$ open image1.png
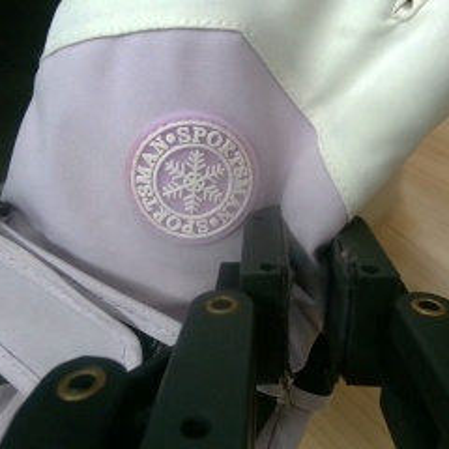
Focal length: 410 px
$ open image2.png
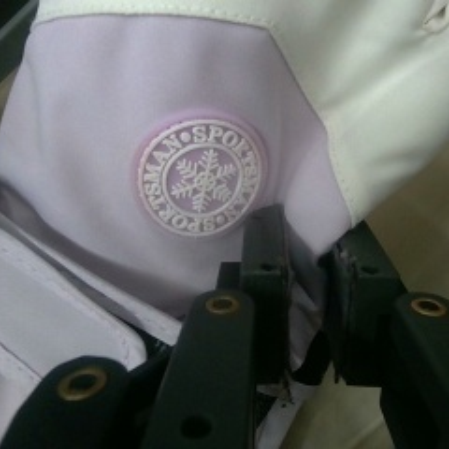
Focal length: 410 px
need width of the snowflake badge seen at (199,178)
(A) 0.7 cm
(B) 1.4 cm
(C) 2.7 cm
(C)
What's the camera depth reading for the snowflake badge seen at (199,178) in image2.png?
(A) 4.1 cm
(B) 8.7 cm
(B)
